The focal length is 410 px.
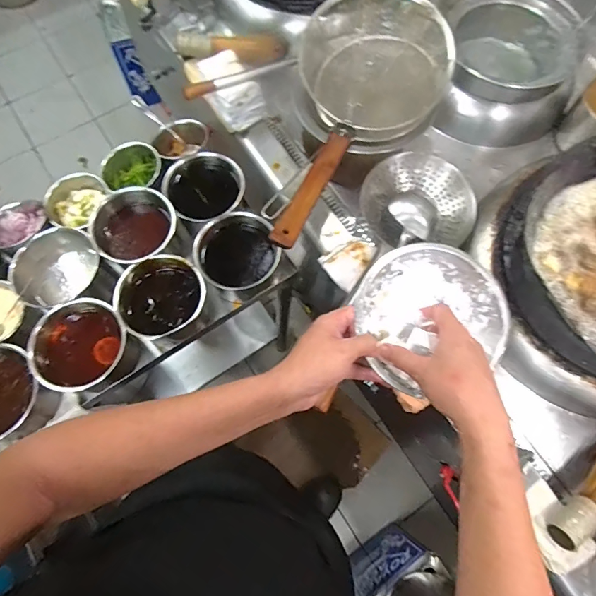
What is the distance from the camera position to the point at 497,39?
0.974 meters

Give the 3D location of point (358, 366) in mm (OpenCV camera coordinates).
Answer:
(67, 76, 460)

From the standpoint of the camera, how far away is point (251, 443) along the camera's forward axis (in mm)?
1423

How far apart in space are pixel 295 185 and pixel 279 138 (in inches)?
14.18

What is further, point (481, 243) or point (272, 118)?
point (272, 118)

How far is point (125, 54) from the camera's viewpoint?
157.1 cm

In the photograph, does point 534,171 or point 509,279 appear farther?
point 534,171

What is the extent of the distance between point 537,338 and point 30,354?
0.874 metres

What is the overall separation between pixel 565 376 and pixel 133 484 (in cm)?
75.7

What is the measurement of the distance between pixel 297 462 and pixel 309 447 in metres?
0.067

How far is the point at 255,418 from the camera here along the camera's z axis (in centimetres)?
39.6

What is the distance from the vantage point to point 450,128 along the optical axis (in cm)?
104.8

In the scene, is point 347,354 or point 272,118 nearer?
point 347,354

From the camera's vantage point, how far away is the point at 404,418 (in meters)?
1.418

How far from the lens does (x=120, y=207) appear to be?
768 mm

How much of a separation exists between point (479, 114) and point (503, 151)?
11.6cm

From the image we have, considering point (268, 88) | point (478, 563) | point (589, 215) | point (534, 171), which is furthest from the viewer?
point (268, 88)

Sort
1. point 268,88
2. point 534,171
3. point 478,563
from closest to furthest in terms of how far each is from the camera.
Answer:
point 478,563 < point 534,171 < point 268,88

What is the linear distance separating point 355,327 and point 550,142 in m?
0.868

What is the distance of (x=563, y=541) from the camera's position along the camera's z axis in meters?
0.652

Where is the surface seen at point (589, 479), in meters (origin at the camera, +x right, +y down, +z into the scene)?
(0.485, 0.304, 0.711)

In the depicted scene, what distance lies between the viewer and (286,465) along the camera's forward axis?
1420 mm

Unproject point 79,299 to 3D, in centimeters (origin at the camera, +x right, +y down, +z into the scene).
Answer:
(-38.5, 0.3, 69.2)
